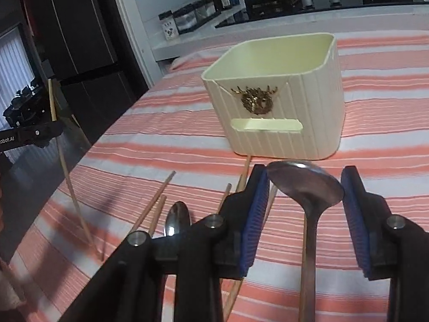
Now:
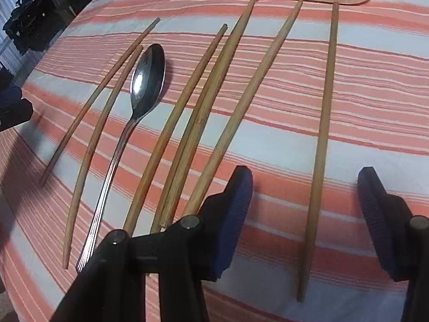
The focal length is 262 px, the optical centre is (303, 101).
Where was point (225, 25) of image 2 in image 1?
[230, 184]
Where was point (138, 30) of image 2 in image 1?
[158, 179]
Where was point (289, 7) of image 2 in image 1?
hidden
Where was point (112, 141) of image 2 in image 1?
hidden
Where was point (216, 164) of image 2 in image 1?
[238, 287]
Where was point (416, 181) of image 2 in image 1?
[368, 287]
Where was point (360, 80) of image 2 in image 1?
[328, 224]
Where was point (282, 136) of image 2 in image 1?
[279, 268]
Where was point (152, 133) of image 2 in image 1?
hidden
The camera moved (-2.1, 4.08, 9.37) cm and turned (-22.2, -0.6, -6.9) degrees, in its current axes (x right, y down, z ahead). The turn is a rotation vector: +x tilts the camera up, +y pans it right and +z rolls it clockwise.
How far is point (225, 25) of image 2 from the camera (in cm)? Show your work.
In image 1: (230, 184)
Lens distortion: too large to triangulate
Estimated depth ~ 23.4 cm
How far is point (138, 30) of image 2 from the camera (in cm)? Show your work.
In image 1: (158, 179)
Lens distortion: too large to triangulate
Estimated depth ~ 26.3 cm
